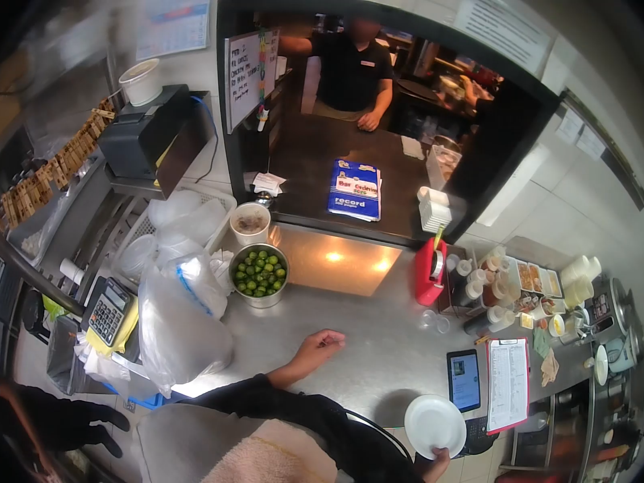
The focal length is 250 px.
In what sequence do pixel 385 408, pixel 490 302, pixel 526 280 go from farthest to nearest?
pixel 526 280 → pixel 490 302 → pixel 385 408

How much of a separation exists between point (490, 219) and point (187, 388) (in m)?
1.007

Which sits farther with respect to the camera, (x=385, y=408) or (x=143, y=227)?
(x=143, y=227)

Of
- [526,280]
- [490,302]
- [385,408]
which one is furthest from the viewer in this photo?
[526,280]

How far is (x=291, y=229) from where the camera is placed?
0.831 meters

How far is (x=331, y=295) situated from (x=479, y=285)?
44.3 centimetres

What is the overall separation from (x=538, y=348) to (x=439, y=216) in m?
0.714

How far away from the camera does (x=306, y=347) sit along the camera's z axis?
494 millimetres

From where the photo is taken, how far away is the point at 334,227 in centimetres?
83.1

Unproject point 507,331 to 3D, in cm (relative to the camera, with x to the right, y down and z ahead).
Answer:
(68.1, 33.1, 68.4)

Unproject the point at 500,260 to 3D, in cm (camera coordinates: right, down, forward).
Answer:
(60.8, 6.3, 68.7)

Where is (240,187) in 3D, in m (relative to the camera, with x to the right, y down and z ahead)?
(-0.255, -0.169, 0.732)

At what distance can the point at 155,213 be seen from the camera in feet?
2.167

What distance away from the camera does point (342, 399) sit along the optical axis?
0.561 m

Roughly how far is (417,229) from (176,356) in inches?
31.87

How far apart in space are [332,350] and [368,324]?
7.81 inches

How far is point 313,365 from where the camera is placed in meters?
0.467

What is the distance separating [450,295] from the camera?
69.3 cm

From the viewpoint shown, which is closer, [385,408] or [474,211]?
[385,408]

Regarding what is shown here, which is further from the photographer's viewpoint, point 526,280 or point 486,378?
point 526,280

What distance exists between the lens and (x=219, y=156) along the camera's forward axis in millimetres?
626

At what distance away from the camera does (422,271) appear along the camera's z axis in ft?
2.445

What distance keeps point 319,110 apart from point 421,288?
1.148 meters
